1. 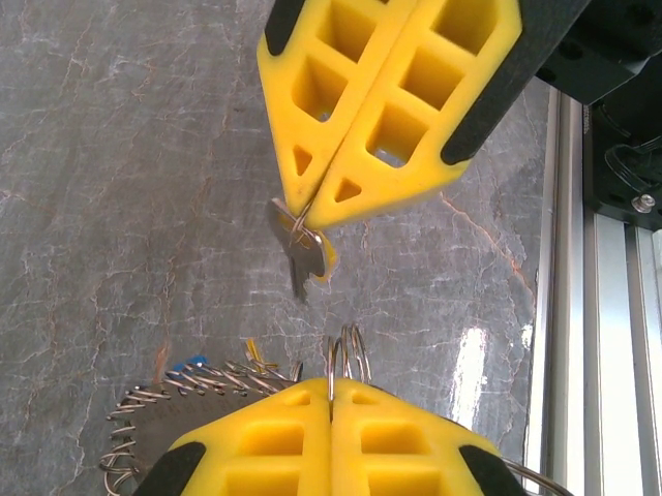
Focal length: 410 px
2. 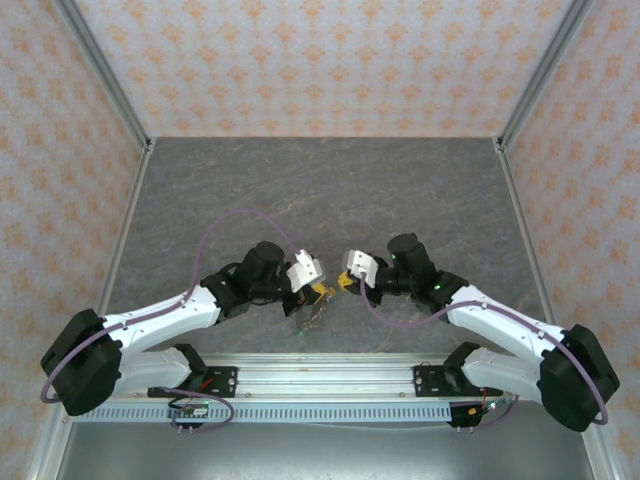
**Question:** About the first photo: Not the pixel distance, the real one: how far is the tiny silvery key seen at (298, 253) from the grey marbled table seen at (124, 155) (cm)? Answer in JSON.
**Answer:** {"estimate_cm": 21.5}

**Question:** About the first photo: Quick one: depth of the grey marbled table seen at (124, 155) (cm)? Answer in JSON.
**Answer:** {"estimate_cm": 26.7}

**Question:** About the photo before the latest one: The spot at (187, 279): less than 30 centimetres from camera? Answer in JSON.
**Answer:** {"estimate": true}

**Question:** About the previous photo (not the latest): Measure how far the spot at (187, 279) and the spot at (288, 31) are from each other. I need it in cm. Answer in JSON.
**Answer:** {"estimate_cm": 17.5}

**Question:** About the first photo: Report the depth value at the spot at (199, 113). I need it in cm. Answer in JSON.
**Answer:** {"estimate_cm": 29.3}

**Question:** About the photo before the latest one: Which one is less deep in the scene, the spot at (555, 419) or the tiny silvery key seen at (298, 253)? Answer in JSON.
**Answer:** {"estimate": "tiny silvery key seen at (298, 253)"}

